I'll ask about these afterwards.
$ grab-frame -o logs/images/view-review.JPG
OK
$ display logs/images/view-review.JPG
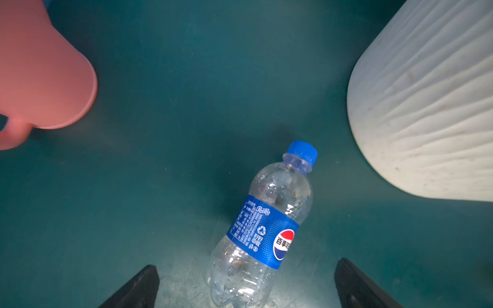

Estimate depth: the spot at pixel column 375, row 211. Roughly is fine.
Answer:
22 centimeters
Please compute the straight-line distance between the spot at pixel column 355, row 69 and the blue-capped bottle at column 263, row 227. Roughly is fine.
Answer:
23 centimeters
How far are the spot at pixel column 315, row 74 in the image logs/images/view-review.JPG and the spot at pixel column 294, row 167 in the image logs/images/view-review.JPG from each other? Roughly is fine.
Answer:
14 centimeters
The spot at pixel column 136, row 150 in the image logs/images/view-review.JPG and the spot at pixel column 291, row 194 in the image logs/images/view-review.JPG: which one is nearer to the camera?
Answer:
The spot at pixel column 291, row 194 in the image logs/images/view-review.JPG
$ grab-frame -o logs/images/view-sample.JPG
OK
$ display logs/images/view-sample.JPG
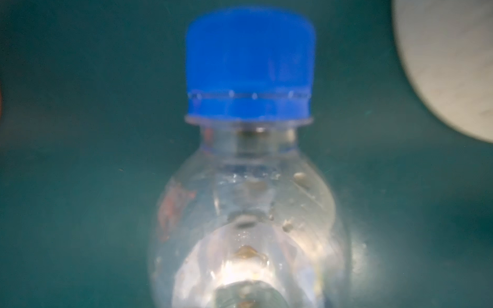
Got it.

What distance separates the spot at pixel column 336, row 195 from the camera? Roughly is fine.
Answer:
15 centimeters
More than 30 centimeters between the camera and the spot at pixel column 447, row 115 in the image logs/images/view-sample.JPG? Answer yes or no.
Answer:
No
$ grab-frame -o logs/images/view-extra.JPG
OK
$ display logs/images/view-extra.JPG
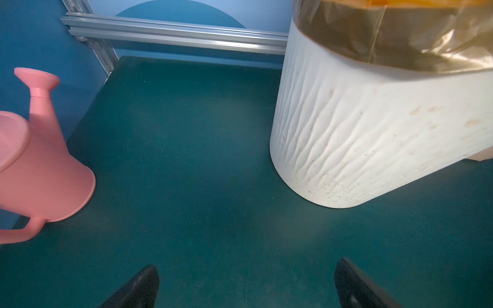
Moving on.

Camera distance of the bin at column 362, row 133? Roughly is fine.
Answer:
16 centimeters
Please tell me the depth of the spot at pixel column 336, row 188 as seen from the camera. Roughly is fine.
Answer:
24 centimeters
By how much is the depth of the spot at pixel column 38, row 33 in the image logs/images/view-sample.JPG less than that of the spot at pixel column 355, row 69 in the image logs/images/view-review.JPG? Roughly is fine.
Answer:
11 centimeters
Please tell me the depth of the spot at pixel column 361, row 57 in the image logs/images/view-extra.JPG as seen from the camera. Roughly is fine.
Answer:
12 centimeters
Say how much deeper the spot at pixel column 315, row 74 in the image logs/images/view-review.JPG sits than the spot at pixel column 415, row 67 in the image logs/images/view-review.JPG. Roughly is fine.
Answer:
9 centimeters
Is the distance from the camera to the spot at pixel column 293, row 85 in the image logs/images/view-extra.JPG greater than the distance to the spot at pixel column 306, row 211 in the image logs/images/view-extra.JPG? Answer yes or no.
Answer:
No
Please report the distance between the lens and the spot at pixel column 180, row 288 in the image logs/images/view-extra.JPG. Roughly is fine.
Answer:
22 centimeters
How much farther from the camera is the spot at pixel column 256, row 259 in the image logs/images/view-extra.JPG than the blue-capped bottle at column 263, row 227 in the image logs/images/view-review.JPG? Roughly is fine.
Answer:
10 centimeters
